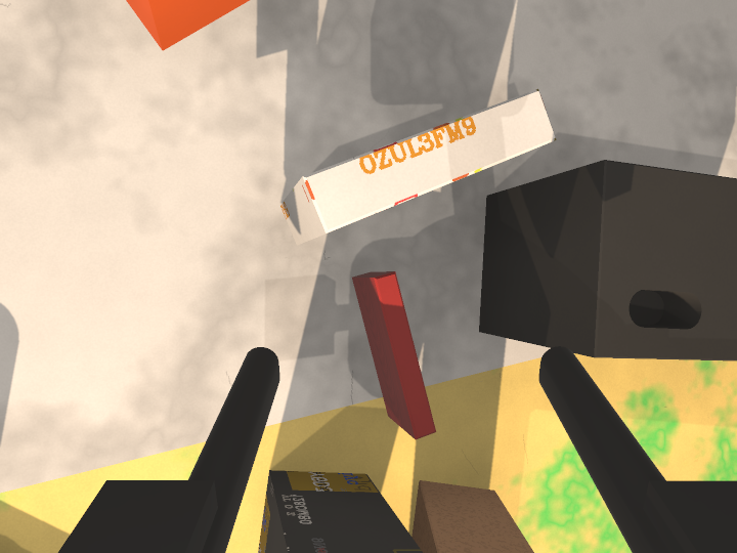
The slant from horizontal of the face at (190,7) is 90 deg.
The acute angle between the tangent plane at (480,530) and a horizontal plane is 90 deg.
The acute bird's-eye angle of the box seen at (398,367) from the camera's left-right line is 75 deg.
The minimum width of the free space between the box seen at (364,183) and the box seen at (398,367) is 2.1 cm.
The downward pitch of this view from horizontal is 75 deg.
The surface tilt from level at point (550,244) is 90 deg.
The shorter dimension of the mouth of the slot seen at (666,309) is 1.2 cm.
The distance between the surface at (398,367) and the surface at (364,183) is 7.1 cm.
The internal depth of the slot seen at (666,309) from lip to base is 1.5 cm.
